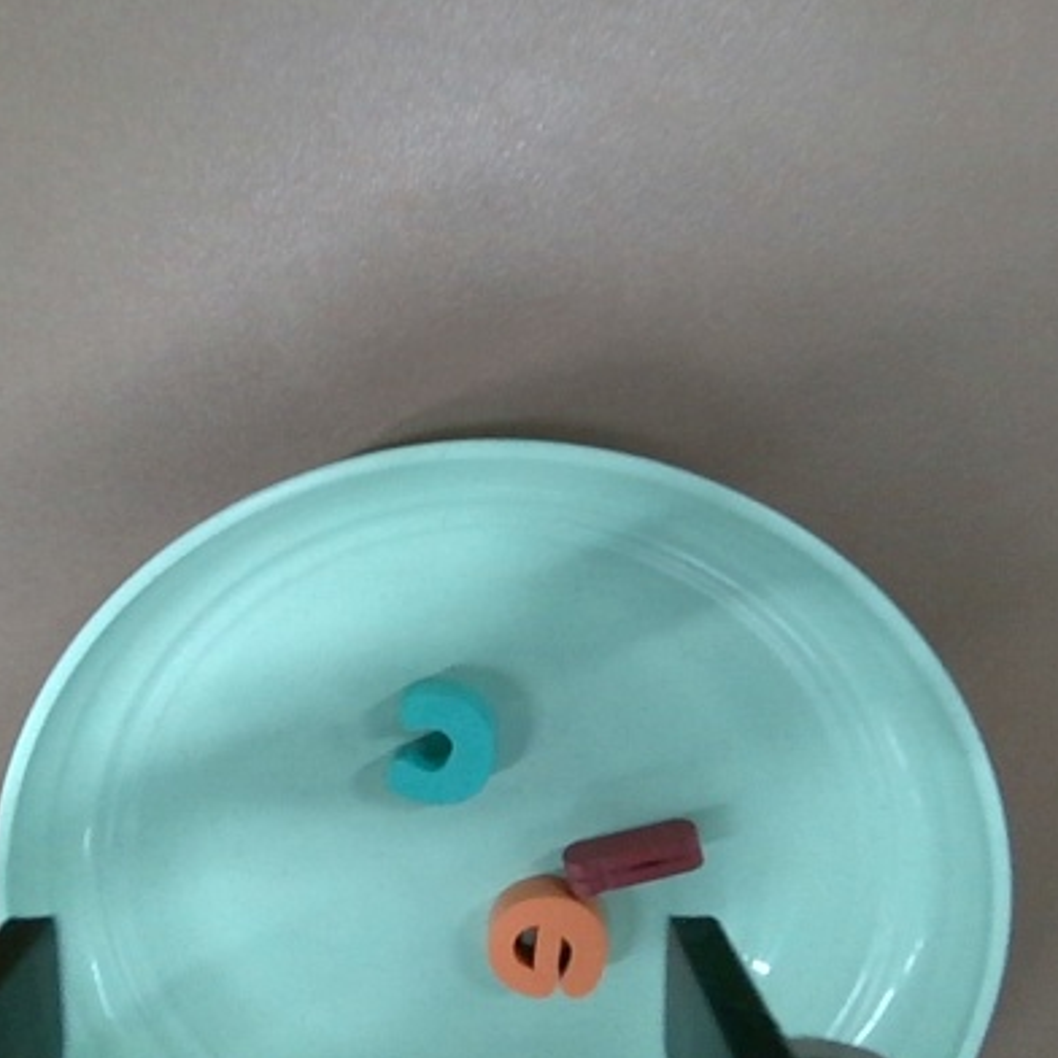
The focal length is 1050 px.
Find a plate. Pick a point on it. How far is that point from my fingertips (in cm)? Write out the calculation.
Where the fingertips would meet: at (366, 941), depth ≈ 16.4 cm
Plate: at (290, 1013), depth ≈ 22.5 cm
Ahead = object depth - fingertip depth = 22.5 - 16.4 = 6.1 cm
Right of the fingertips ≈ -2.0 cm
Down from the fingertips ≈ 3.9 cm
Total distance = sqrt(ahead^2 + right^2 + down^2) = sqrt(6.1^2 + (-2.0)^2 + 3.9^2) = 7.5 cm
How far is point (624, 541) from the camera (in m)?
0.193
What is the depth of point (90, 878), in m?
0.210
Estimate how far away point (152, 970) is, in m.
0.218
